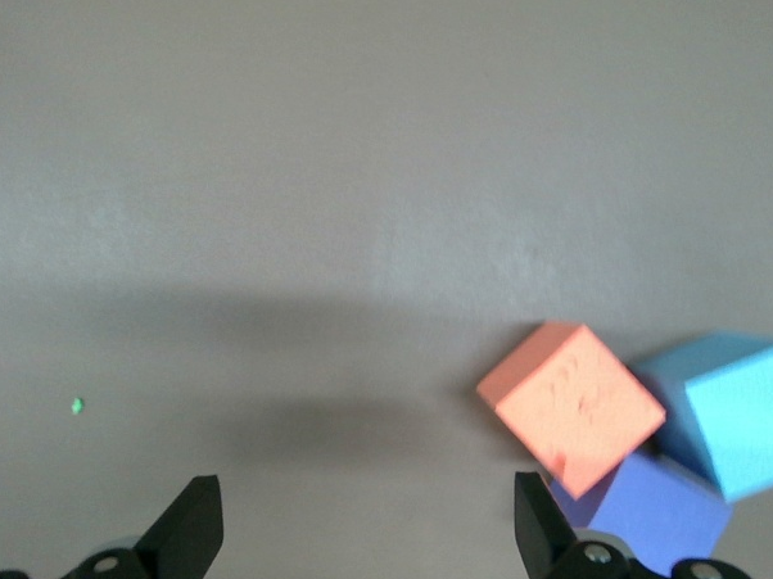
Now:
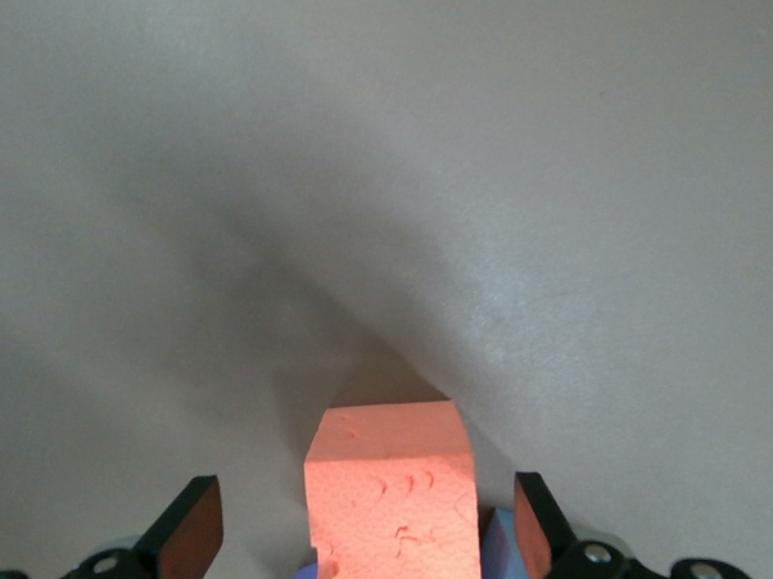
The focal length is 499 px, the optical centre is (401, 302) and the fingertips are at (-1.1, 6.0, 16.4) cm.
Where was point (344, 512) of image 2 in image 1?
[540, 421]
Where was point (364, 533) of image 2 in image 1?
[561, 426]
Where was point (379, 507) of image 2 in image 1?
[557, 403]
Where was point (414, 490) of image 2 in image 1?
[569, 376]
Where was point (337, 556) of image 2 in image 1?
[557, 452]
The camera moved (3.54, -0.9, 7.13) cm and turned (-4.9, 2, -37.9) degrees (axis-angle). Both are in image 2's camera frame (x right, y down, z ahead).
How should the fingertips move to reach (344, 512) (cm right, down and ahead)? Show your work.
Match in image 1: (540, 421)
Lens distortion: small
Without the rotation = (540, 421) rotated by (4.9, -2, 37.9) degrees = (434, 432)
Shift in x = 434 - 344 = 90 px
Pixels from centre = 434 - 401 = 33 px
Depth = (focal length * move right - pixels from centre * move ahead) / shift = (499 * 3.54 - 33 * 7.13) / 90 = (1766.46 - 235.29) / 90 = 1531.17 / 90 = 17.0 cm
Right of the camera = (x - centre x) * depth / focal length = (344 - 401) * 17.0 / 499 = -1.9 cm
Down from the camera = (y - centre y) * depth / focal length = (512 - 302) * 17.0 / 499 = 7.2 cm
From the fingertips = (right, down, depth) - fingertips = (-1.9, 7.2, 17.0) - (-1.1, 6.0, 16.4) = (-0.8, 1.2, 0.6) cm
Between the fingers? maybe
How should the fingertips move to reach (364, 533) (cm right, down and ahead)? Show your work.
Match in image 1: (561, 426)
Lens distortion: small
Without the rotation = (561, 426) rotated by (4.9, -2, 37.9) degrees = (447, 448)
Shift in y = 448 - 533 = -85 px
Pixels from centre = 448 - 302 = 146 px
Depth = (focal length * move down - pixels from centre * move ahead) / shift = (499 * (-0.9) - 146 * 7.13) / (-85) = (-449.1 - 1040.98) / (-85) = -1490.08 / (-85) = 17.5 cm
Right of the camera = (x - centre x) * depth / focal length = (364 - 401) * 17.5 / 499 = -1.3 cm
Down from the camera = (y - centre y) * depth / focal length = (533 - 302) * 17.5 / 499 = 8.1 cm
From the fingertips = (right, down, depth) - fingertips = (-1.3, 8.1, 17.5) - (-1.1, 6.0, 16.4) = (-0.2, 2.1, 1.1) cm
Between the fingers? no
